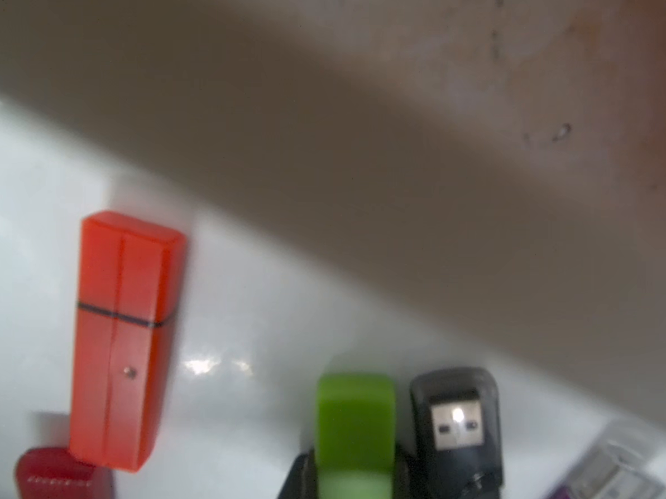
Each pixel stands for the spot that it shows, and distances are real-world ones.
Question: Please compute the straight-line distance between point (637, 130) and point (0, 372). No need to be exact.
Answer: approx 15 cm

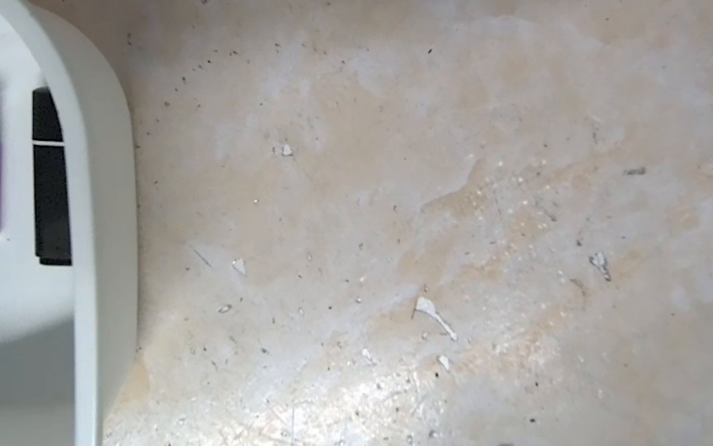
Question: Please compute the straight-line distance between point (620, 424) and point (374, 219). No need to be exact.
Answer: approx 12 cm

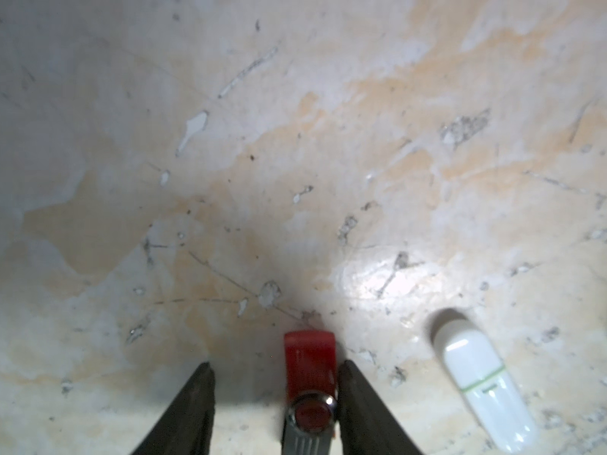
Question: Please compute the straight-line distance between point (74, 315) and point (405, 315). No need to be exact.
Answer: approx 11 cm

